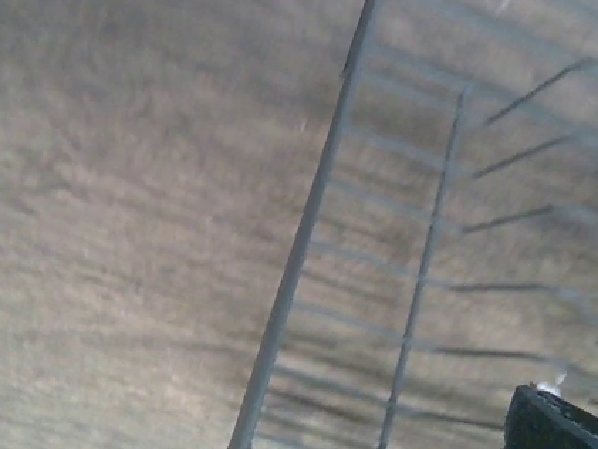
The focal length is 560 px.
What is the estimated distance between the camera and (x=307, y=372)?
0.912ft

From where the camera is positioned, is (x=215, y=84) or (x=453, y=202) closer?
(x=215, y=84)

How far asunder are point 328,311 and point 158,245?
0.092 m

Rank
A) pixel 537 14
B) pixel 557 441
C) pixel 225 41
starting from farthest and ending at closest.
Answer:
pixel 537 14 → pixel 225 41 → pixel 557 441

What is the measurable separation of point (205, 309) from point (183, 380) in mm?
35

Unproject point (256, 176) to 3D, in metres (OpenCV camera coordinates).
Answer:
(-0.023, -0.025, 0.289)

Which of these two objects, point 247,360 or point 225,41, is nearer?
point 247,360

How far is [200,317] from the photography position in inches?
10.62

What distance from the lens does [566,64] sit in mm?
348

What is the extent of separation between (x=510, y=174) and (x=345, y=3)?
0.440ft

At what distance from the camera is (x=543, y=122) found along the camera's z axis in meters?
0.337

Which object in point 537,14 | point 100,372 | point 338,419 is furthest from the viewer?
point 537,14

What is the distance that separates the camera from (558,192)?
33.0 centimetres

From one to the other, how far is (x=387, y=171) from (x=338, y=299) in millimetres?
75

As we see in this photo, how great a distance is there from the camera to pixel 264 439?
267 mm

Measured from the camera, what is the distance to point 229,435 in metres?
0.264

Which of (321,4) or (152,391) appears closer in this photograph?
(152,391)

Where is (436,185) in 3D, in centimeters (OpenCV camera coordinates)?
(7.4, -2.1, 31.3)

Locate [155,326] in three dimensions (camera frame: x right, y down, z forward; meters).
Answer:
(-0.070, 0.049, 0.264)

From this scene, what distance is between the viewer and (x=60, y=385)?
0.248 meters

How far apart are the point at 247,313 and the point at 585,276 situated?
192mm

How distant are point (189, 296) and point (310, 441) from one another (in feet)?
0.301

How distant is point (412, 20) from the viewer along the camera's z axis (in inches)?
12.91
